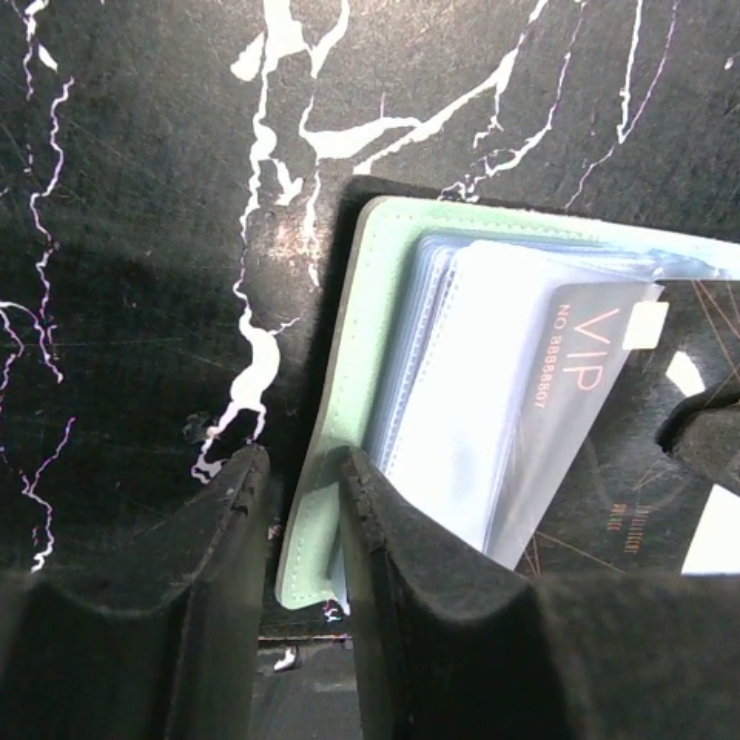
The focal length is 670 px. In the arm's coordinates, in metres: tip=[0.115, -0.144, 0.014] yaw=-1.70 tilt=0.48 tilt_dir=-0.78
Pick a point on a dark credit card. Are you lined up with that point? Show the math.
Dark credit card: at (612, 447)
Going straight down, the gripper lands at: (301, 454)
Gap right in the picture ~ 0.072 m
Gap up in the picture ~ -0.002 m
Picture right, in the arm's axes = (cos(yaw), sin(yaw)) = (cos(-1.70), sin(-1.70)) = (-0.129, -0.992)
Picture up, in the arm's axes = (-sin(yaw), cos(yaw)) = (0.992, -0.129)
Move = gap right * picture right + gap up * picture up = 0.072 * (-0.129, -0.992) + (-0.002) * (0.992, -0.129) = (-0.011, -0.071) m
Target = tip + move = (0.115, -0.144) + (-0.011, -0.071) = (0.104, -0.215) m
Length of the move = sqrt((-0.011)**2 + (-0.071)**2) = 0.072 m
Lined up (within 0.02 m)? 0.072 >= 0.02, so no
